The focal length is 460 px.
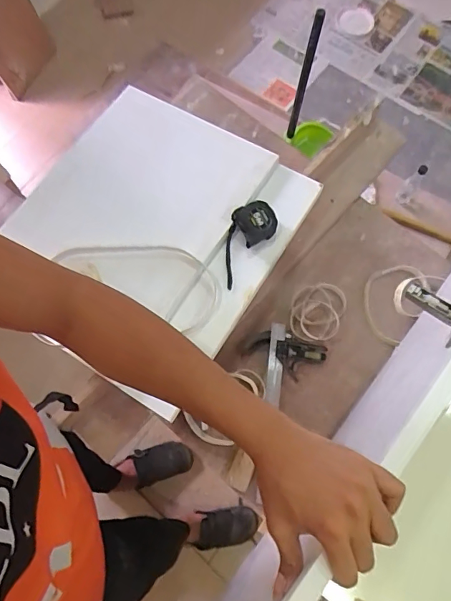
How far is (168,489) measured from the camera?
145.8 centimetres

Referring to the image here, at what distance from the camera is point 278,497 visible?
0.420 m

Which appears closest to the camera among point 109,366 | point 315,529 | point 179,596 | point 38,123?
point 315,529

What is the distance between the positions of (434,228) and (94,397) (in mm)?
1478

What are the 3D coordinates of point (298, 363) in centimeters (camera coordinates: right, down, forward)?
(13.3, 11.5, 83.0)

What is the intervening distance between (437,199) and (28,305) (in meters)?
1.714

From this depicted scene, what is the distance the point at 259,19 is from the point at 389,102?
771 mm

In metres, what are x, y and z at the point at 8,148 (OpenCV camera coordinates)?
(-0.906, -0.634, 1.907)

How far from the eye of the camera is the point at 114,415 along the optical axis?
797 millimetres

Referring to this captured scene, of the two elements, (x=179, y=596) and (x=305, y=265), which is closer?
(x=305, y=265)

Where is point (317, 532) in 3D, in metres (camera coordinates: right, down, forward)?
(0.080, 0.203, 0.400)

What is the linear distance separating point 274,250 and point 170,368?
406 millimetres

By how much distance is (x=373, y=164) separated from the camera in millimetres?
967

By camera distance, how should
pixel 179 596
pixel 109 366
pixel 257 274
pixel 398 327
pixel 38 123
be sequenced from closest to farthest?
pixel 109 366
pixel 257 274
pixel 398 327
pixel 179 596
pixel 38 123

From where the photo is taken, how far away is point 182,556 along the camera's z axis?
141.2cm

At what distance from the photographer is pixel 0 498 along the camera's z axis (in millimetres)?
393

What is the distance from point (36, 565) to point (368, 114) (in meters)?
0.909

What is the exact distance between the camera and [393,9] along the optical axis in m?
2.127

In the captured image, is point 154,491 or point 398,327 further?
point 154,491

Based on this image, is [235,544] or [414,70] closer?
[235,544]

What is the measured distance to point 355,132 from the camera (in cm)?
89.6

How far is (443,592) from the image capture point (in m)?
0.722

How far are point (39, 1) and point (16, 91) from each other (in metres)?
0.462
